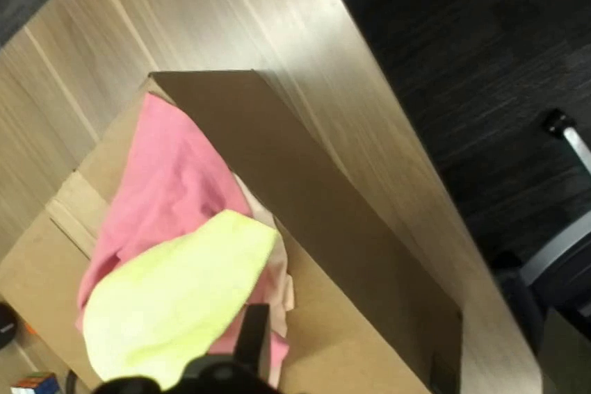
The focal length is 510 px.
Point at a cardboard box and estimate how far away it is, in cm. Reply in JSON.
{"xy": [373, 318], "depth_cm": 51.1}
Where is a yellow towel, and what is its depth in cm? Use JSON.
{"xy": [166, 303], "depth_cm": 45.7}
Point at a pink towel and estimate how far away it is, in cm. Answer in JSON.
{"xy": [179, 186], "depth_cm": 46.2}
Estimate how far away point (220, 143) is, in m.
0.50
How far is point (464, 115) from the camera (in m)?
1.34
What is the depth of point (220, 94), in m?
0.58
